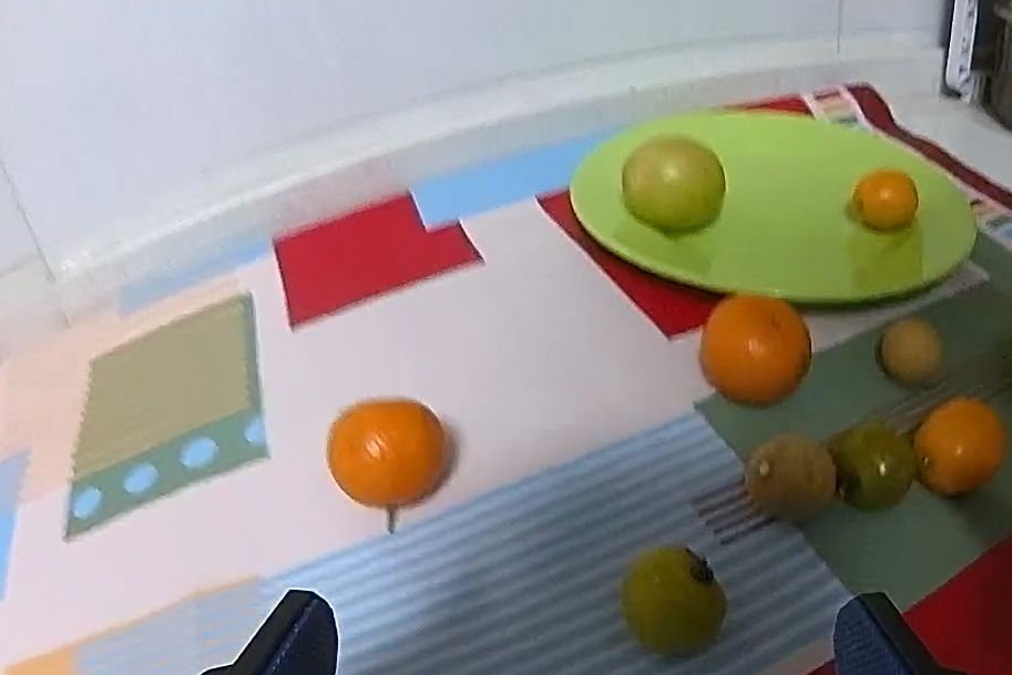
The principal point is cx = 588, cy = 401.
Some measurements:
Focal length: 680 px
Tell me the coordinates of the pale green apple in the camera's frame of reference, where the axes are x right, y down, z forward, in inches.
(1.7, -4.3, 12.2)
